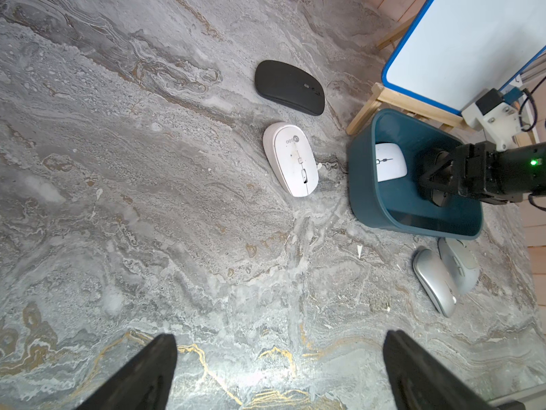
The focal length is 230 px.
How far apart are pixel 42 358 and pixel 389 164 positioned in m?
0.436

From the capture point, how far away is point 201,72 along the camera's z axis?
293 mm

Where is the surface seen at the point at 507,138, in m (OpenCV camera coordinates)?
(0.324, -0.085, 0.306)

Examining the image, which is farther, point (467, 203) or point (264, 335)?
point (467, 203)

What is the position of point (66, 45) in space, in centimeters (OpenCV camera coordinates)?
(-21.0, -15.1, 24.2)

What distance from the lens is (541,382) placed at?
43.7cm

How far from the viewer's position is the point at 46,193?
212mm

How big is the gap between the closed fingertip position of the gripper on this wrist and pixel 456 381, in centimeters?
5.9

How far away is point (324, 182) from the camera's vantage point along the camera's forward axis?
1.084ft

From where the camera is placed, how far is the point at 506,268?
47.0 cm

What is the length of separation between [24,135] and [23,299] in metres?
0.134

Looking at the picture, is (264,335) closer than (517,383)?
Yes

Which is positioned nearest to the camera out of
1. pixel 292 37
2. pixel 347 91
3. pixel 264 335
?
pixel 264 335

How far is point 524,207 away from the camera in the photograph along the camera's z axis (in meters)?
0.543

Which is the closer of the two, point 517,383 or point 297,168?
point 297,168

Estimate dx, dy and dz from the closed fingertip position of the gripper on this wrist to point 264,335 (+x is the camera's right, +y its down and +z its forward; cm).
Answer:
(-1.2, 8.6, 16.1)

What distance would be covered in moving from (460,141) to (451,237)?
160 millimetres

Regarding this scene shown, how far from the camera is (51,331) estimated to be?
0.635 ft

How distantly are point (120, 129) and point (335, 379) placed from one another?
36.2cm

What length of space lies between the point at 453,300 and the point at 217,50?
49.4 centimetres

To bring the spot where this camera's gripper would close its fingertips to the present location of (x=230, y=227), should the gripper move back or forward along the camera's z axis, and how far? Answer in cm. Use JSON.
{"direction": "forward", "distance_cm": 17.2}

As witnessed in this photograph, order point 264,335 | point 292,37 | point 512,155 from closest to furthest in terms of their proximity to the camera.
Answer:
point 264,335
point 512,155
point 292,37

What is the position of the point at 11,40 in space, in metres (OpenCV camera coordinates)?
(-0.245, -0.144, 0.226)

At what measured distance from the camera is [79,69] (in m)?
0.242

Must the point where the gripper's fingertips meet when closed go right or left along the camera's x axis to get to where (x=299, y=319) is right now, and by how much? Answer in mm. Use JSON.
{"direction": "right", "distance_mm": 28}

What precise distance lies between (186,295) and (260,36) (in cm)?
34.2

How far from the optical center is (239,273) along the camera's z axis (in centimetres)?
25.9
